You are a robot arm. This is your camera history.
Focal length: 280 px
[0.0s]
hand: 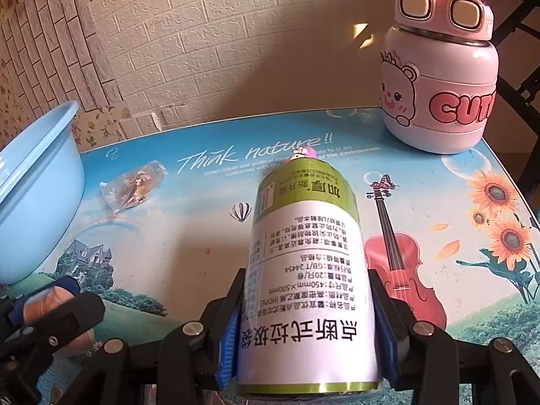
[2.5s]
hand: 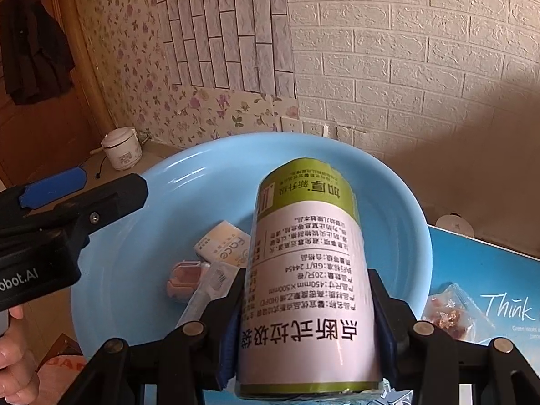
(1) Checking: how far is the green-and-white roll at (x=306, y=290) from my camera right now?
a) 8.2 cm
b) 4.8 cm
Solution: a
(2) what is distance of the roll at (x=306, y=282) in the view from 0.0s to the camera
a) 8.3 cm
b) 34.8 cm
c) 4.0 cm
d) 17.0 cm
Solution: a
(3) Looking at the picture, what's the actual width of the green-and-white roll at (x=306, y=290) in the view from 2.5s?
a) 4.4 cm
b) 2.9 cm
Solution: a
